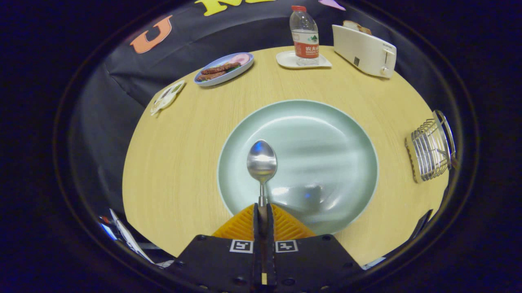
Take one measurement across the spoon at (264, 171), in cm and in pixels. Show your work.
Actual size ≈ 3.3 cm
Opposite edges: (251, 176), (276, 168)
Apparent size = √((276 - 251)² + (176 - 168)²) = 26 px
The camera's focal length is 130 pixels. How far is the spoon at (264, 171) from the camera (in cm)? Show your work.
Depth = focal length × actual size / apparent size = 130 × 3.3 / 26 = 16.5 cm
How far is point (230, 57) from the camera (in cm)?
35.0
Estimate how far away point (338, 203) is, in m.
0.130
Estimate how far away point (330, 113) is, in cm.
17.2
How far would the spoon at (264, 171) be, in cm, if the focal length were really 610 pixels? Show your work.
Depth = focal length × actual size / apparent size = 610 × 3.3 / 26 = 77.4 cm
